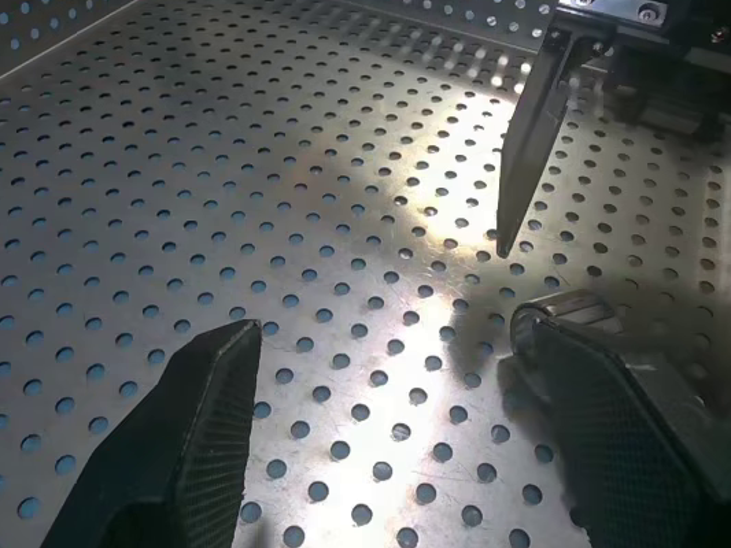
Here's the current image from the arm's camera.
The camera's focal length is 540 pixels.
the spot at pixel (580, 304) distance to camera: 18.4 centimeters
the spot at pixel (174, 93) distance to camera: 30.2 centimeters
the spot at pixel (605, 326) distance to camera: 17.7 centimeters
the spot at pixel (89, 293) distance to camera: 20.8 centimeters
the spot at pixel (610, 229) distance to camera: 25.3 centimeters
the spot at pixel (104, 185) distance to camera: 25.0 centimeters
